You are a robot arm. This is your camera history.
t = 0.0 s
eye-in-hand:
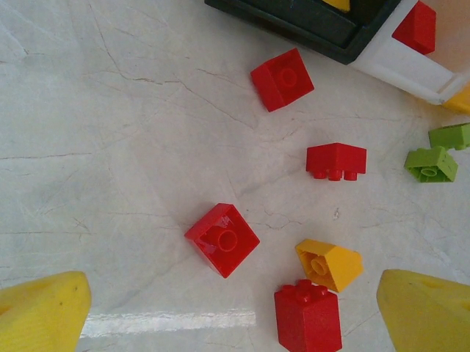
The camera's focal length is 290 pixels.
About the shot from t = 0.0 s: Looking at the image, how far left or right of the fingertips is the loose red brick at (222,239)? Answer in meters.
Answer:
0.006 m left
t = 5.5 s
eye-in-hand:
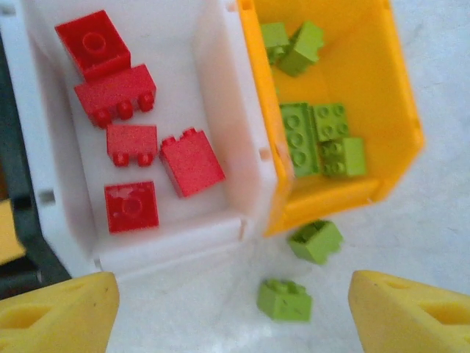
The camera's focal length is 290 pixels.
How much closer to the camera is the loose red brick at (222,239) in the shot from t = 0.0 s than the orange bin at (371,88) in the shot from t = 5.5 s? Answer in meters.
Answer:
0.053 m
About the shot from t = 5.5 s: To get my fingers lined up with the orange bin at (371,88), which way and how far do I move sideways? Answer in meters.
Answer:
0.111 m right
